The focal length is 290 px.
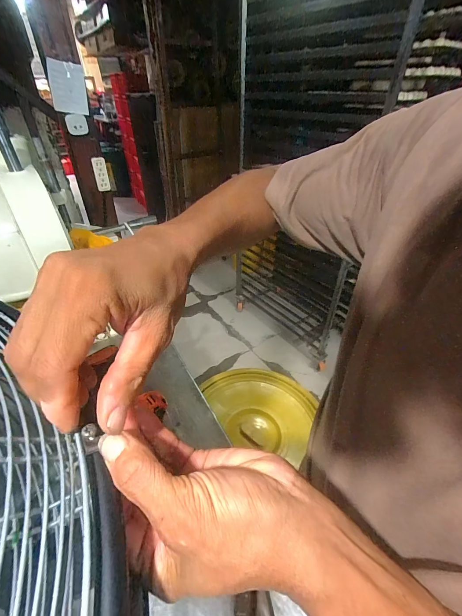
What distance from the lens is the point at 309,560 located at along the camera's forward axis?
0.477 ft

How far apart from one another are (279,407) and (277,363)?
78.8 centimetres

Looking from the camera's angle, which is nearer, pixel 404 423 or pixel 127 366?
pixel 127 366

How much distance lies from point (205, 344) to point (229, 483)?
5.280 feet

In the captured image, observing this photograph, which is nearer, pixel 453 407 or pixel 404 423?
pixel 453 407

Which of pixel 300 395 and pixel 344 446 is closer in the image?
pixel 344 446

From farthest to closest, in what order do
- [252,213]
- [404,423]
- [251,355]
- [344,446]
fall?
1. [251,355]
2. [252,213]
3. [344,446]
4. [404,423]

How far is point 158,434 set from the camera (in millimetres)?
201

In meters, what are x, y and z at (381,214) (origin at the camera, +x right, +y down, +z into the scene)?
(0.119, -0.074, 0.225)

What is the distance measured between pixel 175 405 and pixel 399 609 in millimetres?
436

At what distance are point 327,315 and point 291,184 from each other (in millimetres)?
1577

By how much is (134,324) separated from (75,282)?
0.135 ft

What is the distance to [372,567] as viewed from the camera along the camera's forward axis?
16.0 cm

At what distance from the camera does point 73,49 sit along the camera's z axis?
2.627ft

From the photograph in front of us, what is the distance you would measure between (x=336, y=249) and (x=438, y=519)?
238 millimetres

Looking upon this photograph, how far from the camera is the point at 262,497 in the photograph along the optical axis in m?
0.15

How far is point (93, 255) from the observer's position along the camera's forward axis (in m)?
0.15

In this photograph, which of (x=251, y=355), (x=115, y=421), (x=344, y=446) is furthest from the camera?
(x=251, y=355)

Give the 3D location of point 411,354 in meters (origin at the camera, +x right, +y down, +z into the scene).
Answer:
(0.123, 0.032, 0.198)

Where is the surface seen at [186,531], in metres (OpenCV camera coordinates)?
(-0.022, 0.108, 0.142)

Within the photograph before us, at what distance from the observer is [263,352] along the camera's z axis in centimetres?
173.2

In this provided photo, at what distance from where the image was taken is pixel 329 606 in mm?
141

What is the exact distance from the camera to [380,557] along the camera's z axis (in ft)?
0.55
